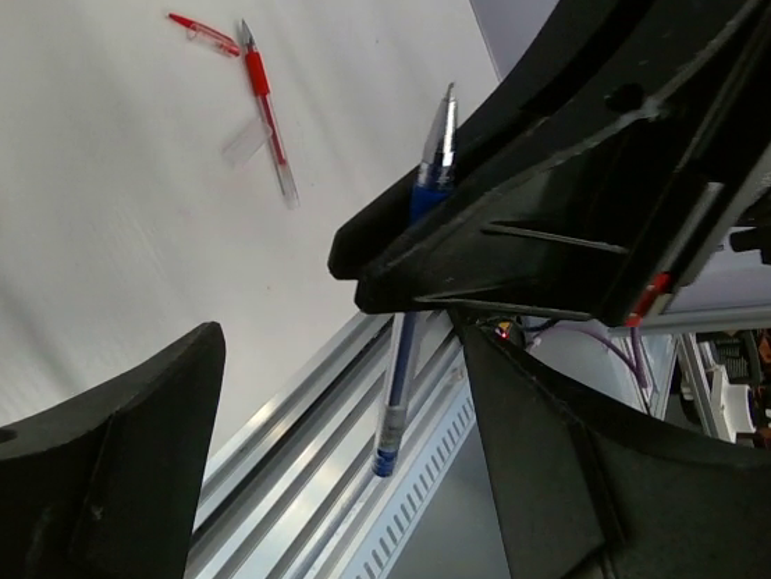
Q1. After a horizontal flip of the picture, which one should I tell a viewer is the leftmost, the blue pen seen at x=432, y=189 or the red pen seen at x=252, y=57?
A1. The blue pen

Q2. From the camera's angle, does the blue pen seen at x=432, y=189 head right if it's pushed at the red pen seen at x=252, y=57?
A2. No

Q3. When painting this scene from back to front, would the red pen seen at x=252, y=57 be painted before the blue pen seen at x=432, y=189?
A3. Yes

